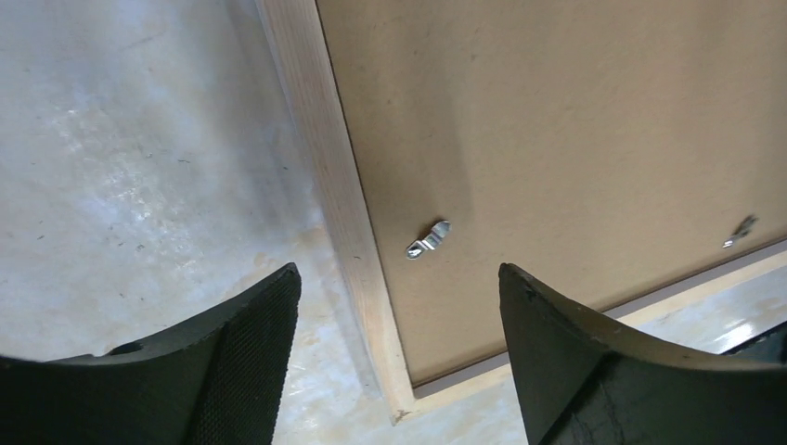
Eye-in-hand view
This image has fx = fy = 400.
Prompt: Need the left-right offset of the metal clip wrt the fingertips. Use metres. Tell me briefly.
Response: Around 0.013 m right.

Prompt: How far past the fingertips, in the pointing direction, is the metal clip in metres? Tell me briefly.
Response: Something like 0.030 m.

